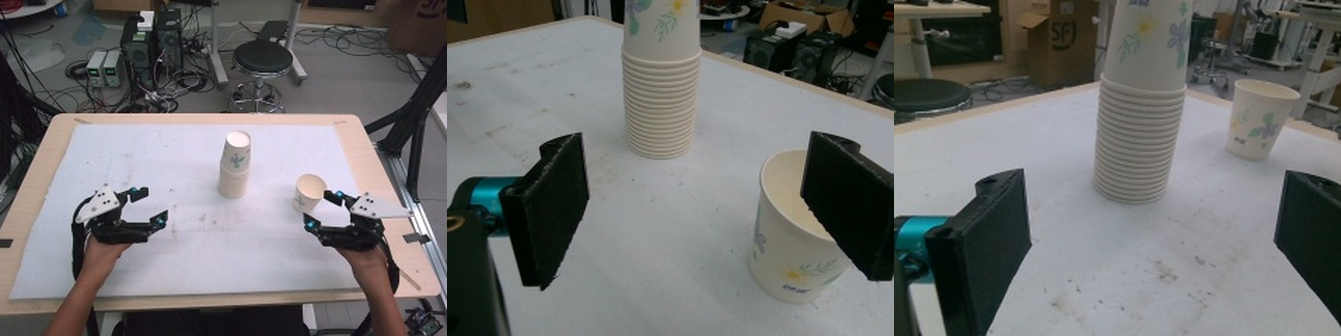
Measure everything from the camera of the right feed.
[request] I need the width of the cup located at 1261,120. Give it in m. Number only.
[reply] 0.061
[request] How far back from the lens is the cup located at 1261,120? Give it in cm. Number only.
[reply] 37.4
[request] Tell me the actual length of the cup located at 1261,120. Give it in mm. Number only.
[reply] 98
